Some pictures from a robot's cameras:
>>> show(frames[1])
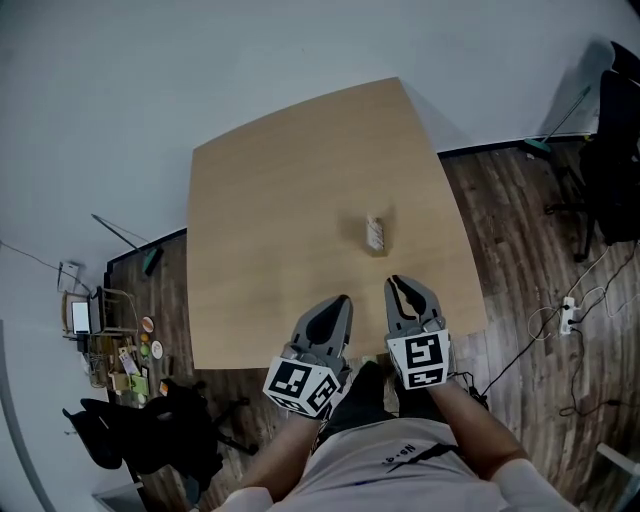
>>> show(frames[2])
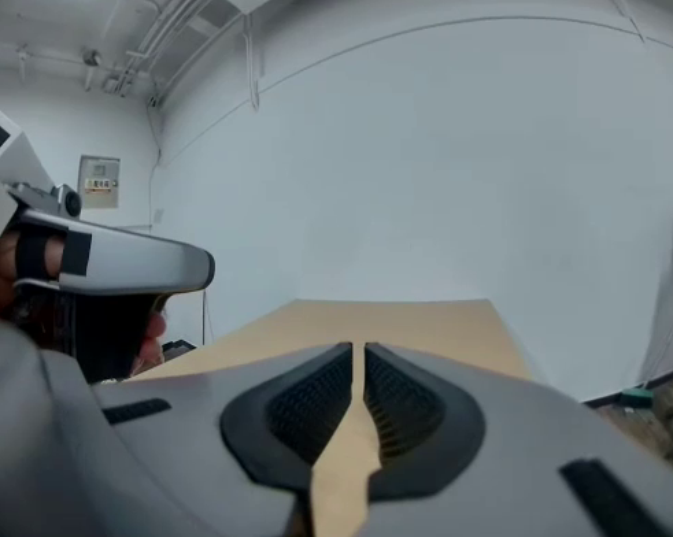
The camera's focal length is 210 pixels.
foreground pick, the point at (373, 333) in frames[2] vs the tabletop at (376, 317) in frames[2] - The point at (373, 333) in frames[2].
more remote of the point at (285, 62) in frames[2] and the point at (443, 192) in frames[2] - The point at (285, 62) in frames[2].
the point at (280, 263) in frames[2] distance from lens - 115.8 cm.
